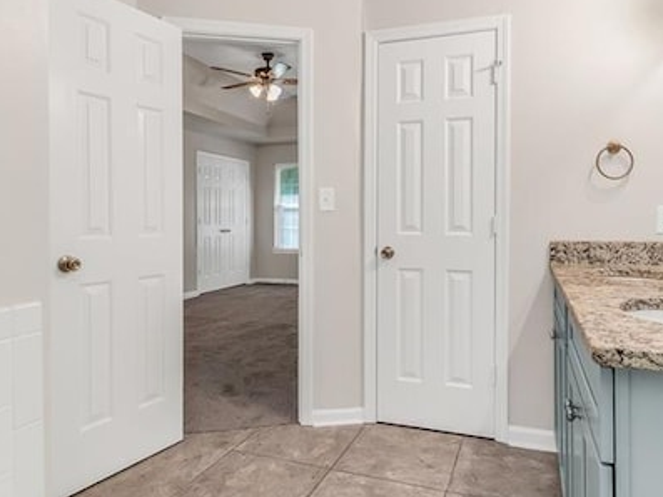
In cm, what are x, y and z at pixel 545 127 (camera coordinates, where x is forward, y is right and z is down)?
(215, 97, -55)

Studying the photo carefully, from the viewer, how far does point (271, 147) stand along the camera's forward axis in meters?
7.97

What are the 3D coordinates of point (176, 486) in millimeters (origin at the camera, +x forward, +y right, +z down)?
(1977, -599, 920)

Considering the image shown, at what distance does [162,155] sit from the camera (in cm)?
221

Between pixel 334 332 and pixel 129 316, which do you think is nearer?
pixel 129 316

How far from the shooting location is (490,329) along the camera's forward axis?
7.56 feet

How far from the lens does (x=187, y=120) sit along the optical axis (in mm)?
6083

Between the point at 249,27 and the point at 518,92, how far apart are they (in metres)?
1.33

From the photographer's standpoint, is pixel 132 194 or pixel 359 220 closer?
pixel 132 194

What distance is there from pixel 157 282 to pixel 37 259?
1325 mm

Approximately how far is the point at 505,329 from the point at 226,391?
1703 mm

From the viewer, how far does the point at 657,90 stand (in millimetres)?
1999

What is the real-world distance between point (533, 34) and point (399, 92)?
0.66m

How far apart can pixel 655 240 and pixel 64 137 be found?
242 cm

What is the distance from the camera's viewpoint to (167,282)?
89.4 inches

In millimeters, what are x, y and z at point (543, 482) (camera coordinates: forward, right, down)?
(1934, 837, 919)

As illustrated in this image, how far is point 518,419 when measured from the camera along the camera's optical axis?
228cm

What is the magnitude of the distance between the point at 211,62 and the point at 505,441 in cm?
472

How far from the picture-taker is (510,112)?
218 centimetres

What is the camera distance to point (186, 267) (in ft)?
21.6

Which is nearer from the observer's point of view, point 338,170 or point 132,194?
point 132,194
